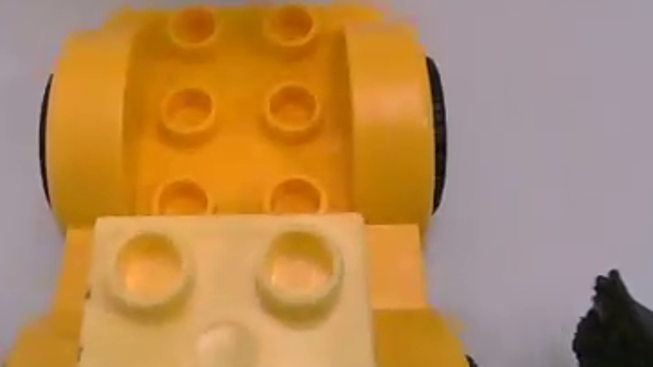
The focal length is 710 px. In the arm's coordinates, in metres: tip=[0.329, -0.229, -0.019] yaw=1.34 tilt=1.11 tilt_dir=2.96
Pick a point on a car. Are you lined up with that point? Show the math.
Car: at (238, 92)
Spot straight below the gripper: (265, 335)
Offset right in the picture: about -0.004 m
Offset up in the picture: about 0.036 m
Picture right, in the arm's axes = (cos(yaw), sin(yaw)) = (cos(1.34), sin(1.34)) = (0.229, 0.973)
Picture up, in the arm's axes = (-sin(yaw), cos(yaw)) = (-0.973, 0.229)
Move = offset right * picture right + offset up * picture up = -0.004 * (0.229, 0.973) + 0.036 * (-0.973, 0.229) = (-0.036, 0.004) m
Target = tip + move = (0.329, -0.229) + (-0.036, 0.004) = (0.293, -0.225) m
Length of the move = sqrt((-0.036)^2 + 0.004^2) = 0.036 m
Lined up (within 0.02 m)? 0.036 >= 0.02, so no
